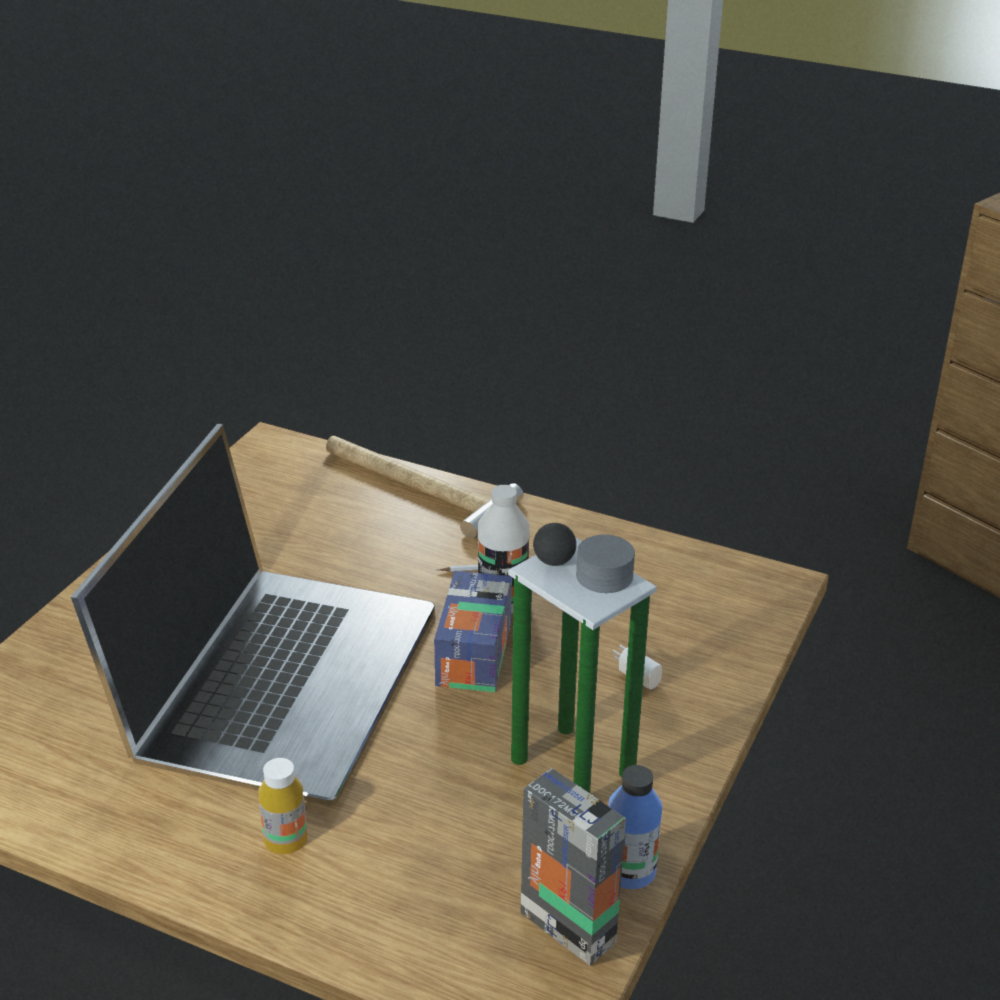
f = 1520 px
(1) Not the pixel distance, the real one: how far is the bottle at 502,535 from pixel 572,939? A rough figure will do.
Solution: I'd say 0.5 m.
(2) Please tell me the depth of the box at 571,865 as seen from the camera. A rough figure will do.
Solution: About 1.4 m.
(3) From where the camera sits, does pixel 604,538 lie nearer than the bottle at 502,535? Answer yes or no.
Solution: Yes.
